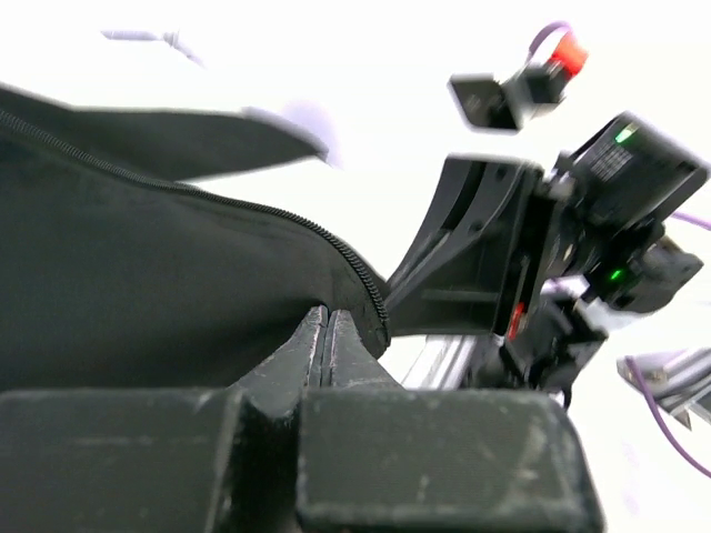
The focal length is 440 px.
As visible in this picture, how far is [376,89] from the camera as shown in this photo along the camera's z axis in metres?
0.692

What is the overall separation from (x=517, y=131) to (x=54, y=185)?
0.254 m

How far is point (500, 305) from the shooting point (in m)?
0.251

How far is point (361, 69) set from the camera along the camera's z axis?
27.18 inches

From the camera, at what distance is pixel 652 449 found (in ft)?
1.888

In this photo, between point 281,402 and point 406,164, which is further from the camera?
point 406,164

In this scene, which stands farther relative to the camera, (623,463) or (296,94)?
(296,94)

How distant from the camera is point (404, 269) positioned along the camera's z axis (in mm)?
241

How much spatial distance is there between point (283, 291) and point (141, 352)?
7.3cm

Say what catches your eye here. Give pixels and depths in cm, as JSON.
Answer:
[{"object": "zipper teeth", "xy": [350, 258], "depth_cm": 16.5}]

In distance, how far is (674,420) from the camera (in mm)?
649

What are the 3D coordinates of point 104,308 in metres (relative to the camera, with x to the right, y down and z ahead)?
(-0.106, 0.016, 0.189)

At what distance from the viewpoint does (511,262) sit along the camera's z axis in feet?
0.805

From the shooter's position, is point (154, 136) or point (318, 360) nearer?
point (318, 360)

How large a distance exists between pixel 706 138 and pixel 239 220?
1.972 ft

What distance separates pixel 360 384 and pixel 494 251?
184 millimetres

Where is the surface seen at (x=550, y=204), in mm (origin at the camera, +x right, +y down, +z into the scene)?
(112, -36, 239)

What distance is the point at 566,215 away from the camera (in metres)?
0.273
